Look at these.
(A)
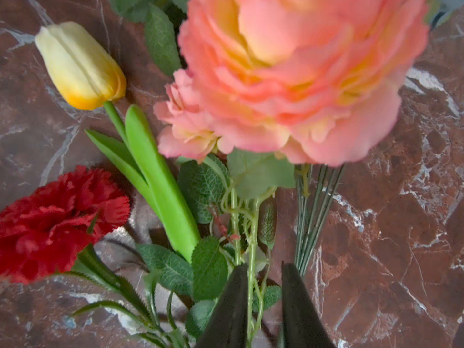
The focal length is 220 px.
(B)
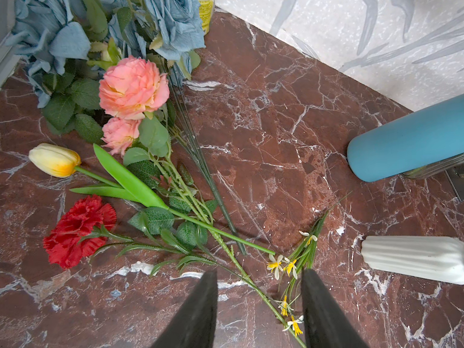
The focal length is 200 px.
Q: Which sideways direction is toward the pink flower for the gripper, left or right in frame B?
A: left
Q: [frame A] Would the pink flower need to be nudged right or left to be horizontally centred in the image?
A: left
